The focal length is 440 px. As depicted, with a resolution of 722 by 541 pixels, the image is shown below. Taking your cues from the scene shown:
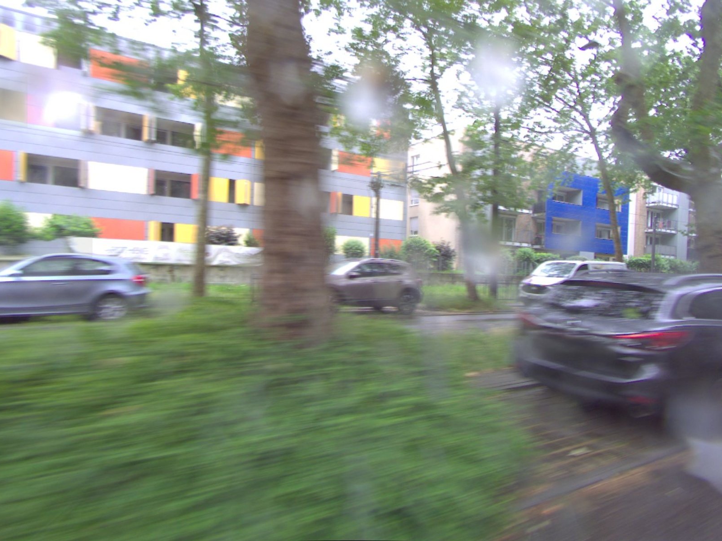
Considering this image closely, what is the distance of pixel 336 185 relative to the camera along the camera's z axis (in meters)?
30.1

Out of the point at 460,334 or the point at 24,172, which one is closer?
the point at 460,334

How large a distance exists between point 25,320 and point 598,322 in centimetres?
992

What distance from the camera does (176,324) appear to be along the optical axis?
12.7ft

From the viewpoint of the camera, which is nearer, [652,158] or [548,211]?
[652,158]

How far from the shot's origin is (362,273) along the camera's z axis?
41.4ft

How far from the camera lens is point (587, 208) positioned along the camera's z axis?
4260 centimetres

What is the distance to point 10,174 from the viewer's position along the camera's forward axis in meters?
21.1

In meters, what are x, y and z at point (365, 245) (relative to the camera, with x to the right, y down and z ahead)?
(0.31, -1.74, 31.54)

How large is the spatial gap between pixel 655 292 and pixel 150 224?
2468 cm

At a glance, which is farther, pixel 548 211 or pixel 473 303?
pixel 548 211

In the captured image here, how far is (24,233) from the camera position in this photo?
1758 centimetres

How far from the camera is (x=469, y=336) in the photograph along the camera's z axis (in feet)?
24.1

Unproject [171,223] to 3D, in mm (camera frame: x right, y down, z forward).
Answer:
(-11406, -2709, 26543)

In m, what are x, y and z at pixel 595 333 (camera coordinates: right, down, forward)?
(2.14, 0.55, 4.09)

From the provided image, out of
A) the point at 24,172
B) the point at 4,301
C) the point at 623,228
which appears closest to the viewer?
the point at 4,301

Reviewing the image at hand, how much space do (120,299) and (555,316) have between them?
29.8 feet

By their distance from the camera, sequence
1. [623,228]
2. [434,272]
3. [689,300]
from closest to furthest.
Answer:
[689,300]
[434,272]
[623,228]

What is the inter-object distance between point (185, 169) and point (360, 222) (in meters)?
11.8

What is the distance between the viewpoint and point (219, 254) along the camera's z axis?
2150 cm

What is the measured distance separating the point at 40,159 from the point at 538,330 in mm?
27104

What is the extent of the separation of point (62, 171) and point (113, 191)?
7504 millimetres

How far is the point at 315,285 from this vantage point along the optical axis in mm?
3923
